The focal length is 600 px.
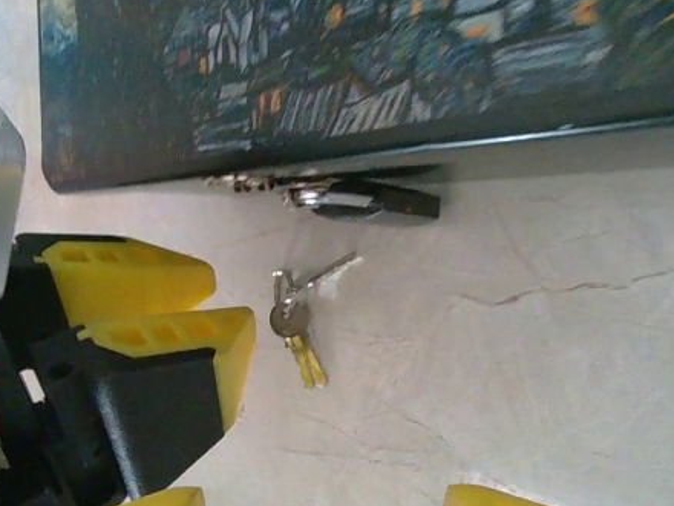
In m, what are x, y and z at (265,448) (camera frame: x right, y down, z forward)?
(-0.034, 0.093, 0.280)

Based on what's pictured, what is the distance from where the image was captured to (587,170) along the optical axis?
0.565 feet

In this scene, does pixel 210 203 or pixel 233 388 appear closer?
pixel 233 388

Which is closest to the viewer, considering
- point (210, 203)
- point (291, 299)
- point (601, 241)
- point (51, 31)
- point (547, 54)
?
point (547, 54)

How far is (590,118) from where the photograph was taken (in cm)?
8.7

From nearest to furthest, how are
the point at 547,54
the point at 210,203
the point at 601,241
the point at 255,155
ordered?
the point at 547,54 → the point at 255,155 → the point at 601,241 → the point at 210,203

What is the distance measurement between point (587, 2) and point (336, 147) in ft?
0.171

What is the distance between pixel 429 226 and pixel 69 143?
0.133 metres

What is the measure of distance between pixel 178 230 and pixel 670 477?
0.840 feet

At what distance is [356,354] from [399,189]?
7.9 cm

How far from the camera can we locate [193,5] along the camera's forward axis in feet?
0.513

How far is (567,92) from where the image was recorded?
0.290ft

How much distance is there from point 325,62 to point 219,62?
0.125 ft

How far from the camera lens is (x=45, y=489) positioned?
148 millimetres

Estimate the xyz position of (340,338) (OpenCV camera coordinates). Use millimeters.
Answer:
(1, 35, 243)

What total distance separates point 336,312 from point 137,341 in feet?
0.300

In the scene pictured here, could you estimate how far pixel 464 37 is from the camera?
3.93 inches

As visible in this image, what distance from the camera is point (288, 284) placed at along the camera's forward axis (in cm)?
26.4

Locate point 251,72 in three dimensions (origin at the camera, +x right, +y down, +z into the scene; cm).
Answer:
(-2.0, -4.1, 14.0)

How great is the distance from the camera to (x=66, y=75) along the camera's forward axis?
0.217 m

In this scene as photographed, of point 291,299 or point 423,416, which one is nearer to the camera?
point 423,416

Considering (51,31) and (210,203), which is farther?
(210,203)

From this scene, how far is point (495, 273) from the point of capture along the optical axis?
19.3 centimetres
